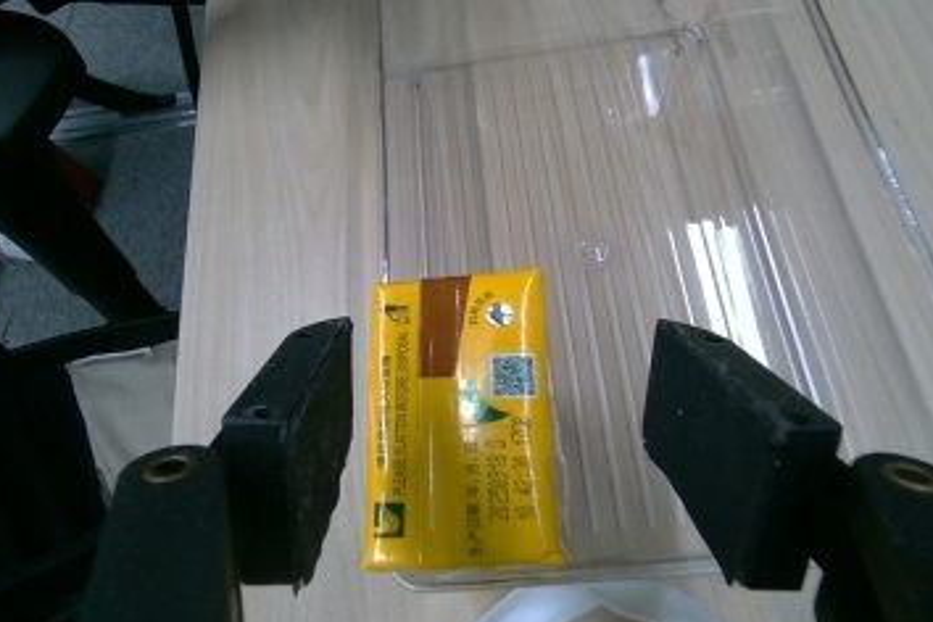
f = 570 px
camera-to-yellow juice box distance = 11.6 cm.
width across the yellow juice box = 3.8 cm.
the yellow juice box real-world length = 6.1 cm.
